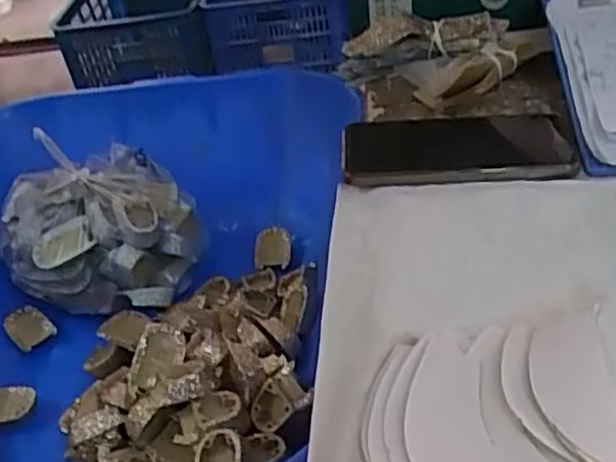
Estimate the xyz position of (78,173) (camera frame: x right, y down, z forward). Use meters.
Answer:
(-0.254, -0.064, 0.806)

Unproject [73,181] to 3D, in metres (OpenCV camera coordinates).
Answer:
(-0.260, -0.055, 0.806)

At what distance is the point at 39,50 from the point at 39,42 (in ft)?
0.115

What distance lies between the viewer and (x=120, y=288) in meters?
0.780

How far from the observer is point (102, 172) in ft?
2.671

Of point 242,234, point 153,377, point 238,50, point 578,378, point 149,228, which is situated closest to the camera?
point 578,378

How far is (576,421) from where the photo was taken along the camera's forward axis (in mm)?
293

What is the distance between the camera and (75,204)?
0.780m

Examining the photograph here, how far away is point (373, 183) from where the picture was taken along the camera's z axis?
501 millimetres

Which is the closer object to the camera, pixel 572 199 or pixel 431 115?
pixel 572 199

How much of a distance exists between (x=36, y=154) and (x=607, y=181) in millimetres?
634

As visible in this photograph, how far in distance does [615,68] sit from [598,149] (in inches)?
3.89

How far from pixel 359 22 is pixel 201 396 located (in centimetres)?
37.1

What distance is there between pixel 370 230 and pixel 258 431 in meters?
0.224

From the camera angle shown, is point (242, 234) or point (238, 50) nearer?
point (242, 234)

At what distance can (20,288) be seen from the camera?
81.5cm

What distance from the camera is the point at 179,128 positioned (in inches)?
37.25

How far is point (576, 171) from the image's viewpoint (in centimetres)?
49.5

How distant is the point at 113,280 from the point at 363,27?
1.220 feet

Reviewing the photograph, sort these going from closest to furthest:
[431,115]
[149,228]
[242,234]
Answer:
[431,115], [149,228], [242,234]

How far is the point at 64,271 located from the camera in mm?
753

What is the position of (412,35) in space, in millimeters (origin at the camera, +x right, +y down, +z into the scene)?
(93, -175, 646)

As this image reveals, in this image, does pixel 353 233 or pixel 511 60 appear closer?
pixel 353 233
